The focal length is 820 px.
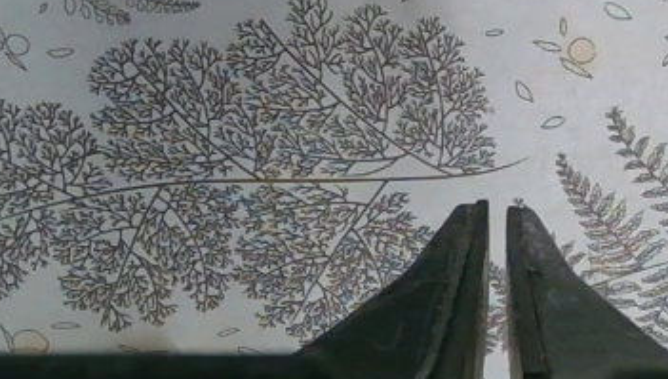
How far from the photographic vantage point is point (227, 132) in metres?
0.233

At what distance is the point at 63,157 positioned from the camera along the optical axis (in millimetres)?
240

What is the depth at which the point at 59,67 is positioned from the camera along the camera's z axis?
0.759ft

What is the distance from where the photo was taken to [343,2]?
0.216 m

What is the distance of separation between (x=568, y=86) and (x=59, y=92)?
13.6 centimetres

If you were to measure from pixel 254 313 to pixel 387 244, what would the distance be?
1.74 inches

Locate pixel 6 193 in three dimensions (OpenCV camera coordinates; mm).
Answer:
(-87, 0, 246)

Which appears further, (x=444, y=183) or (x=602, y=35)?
(x=444, y=183)

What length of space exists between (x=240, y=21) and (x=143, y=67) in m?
0.029

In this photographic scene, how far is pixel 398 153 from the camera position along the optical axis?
9.03 inches

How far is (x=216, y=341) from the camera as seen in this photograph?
0.840ft

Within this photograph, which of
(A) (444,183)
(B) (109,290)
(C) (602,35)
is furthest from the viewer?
(B) (109,290)

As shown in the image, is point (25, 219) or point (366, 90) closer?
point (366, 90)

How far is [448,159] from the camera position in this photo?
0.228 metres

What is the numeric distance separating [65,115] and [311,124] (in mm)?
65

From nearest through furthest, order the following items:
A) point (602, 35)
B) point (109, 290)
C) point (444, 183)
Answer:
1. point (602, 35)
2. point (444, 183)
3. point (109, 290)

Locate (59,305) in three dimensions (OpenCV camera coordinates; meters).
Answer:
(-0.076, 0.032, 0.257)

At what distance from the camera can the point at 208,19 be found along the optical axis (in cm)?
22.2

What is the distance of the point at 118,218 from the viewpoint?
24.5cm

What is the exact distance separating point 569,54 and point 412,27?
4.4 centimetres

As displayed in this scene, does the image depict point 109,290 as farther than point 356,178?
Yes

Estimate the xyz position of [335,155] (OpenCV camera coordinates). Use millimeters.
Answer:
(1, -10, 232)

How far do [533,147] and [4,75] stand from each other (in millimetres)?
142
